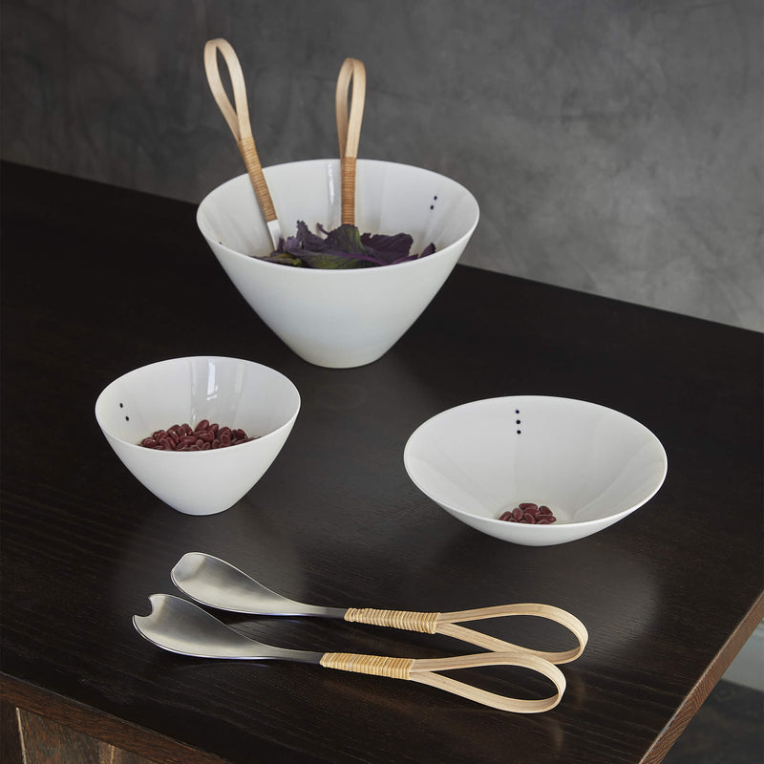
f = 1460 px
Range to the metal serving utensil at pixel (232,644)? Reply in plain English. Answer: I'd estimate 0.966 m.
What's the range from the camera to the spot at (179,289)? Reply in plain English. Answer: The camera is 1.428 m from the spot at (179,289).
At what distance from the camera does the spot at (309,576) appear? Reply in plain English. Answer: 1.034 m.
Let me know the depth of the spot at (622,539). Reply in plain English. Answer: I'd say 1.072 m.
